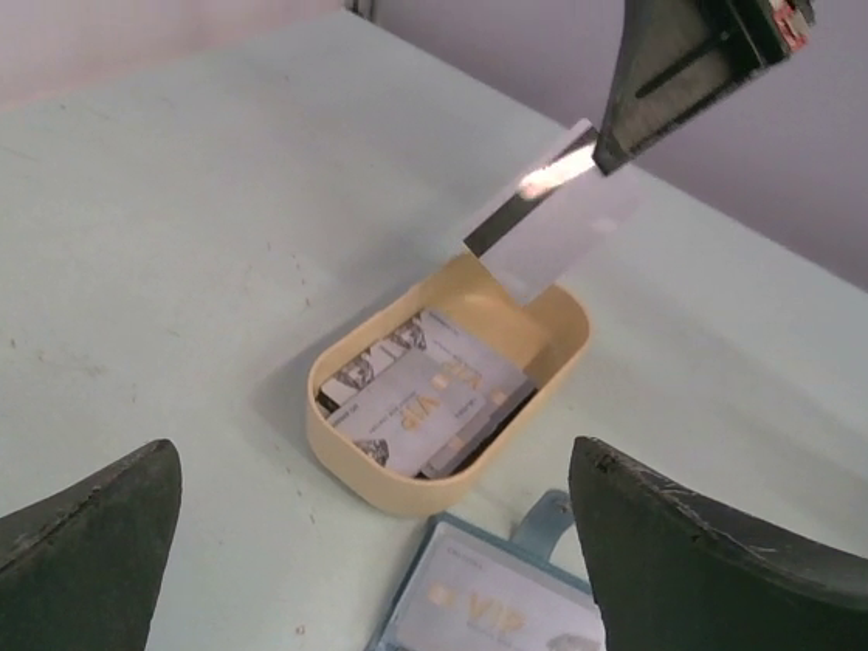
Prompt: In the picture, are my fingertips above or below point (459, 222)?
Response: below

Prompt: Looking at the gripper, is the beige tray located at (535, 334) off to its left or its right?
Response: right

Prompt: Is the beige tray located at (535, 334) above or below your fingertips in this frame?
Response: above

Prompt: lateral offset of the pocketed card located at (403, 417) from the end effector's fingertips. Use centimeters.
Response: 1.4 centimeters right

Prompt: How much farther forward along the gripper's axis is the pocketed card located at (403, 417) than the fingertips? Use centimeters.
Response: 13.1 centimeters

